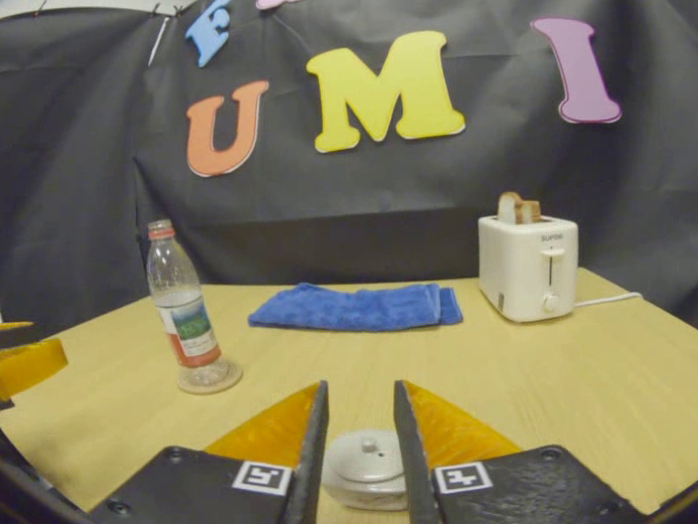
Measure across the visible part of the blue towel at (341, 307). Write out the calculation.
Real span ≈ 34.8 cm
Endpoints: (259, 307), (459, 307)
Span in pixels = 459 - 259 = 200 px
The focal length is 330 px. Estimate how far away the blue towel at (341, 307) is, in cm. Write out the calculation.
Distance from the camera = focal length * real span / span in pixels = 330 * 34.8 / 200 = 57.4 cm
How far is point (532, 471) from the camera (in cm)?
6.0
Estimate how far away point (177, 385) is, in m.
0.33
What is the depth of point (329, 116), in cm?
65.7
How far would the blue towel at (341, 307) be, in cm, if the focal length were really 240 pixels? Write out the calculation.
Distance from the camera = focal length * real span / span in pixels = 240 * 34.8 / 200 = 41.8 cm
